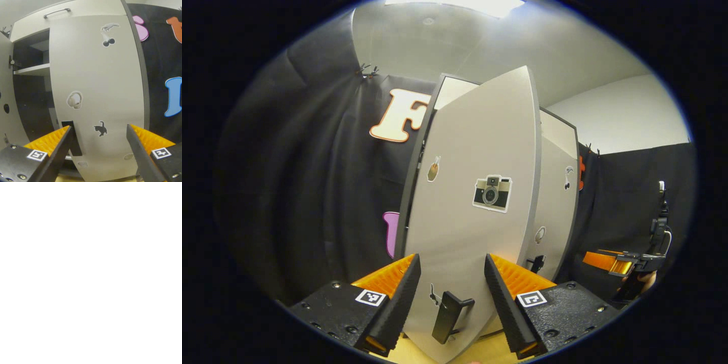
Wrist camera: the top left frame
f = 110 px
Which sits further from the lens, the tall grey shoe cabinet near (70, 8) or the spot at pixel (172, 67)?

The spot at pixel (172, 67).

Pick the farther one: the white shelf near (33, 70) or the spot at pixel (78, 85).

The white shelf near (33, 70).

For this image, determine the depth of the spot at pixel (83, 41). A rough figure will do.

294 mm.

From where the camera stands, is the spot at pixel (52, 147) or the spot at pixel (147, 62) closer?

The spot at pixel (52, 147).

